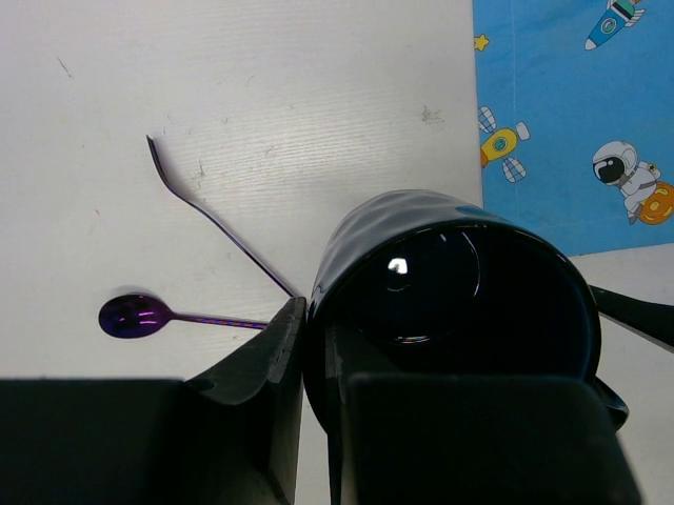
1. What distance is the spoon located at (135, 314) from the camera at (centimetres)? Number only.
33.8
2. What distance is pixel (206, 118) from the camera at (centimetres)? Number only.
32.8
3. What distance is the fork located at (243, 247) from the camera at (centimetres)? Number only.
34.8
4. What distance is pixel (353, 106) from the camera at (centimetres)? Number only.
32.7
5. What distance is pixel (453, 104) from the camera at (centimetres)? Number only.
32.7
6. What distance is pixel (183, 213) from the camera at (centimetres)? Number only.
34.3
